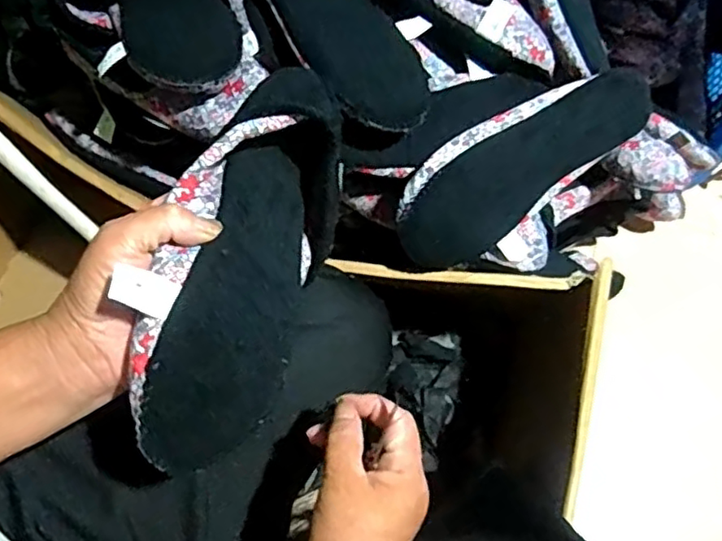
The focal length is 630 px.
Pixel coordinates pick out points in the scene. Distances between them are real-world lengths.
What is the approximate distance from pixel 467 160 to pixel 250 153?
0.23 meters

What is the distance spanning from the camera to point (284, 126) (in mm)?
379

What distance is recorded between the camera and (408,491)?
0.37m

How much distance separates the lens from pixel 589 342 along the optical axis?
0.57m

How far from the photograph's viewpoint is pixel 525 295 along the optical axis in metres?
0.81

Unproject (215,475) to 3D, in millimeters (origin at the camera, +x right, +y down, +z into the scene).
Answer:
(-102, 145, 445)

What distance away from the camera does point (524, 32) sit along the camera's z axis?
0.60 meters

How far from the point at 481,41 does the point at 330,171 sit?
27.7 centimetres

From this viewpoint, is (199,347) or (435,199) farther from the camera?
(435,199)

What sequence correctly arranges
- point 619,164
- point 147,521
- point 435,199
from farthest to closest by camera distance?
point 619,164 > point 435,199 > point 147,521

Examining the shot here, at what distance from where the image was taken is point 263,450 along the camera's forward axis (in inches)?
18.00

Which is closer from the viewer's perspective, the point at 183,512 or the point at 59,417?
the point at 59,417

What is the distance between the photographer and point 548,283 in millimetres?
587

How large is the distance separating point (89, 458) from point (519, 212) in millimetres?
406

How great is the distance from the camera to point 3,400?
335mm

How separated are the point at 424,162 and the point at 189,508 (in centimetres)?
33.5

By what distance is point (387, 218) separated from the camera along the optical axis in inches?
24.64

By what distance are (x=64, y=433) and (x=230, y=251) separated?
0.617ft

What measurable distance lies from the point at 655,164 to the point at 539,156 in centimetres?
22.4

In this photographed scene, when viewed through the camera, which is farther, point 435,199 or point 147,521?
point 435,199

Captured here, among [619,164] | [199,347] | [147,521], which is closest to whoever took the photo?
[199,347]

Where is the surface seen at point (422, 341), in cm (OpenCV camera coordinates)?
(7.5, 8.7, 77.4)

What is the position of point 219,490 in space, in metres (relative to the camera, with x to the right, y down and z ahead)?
(-0.101, 0.157, 0.450)
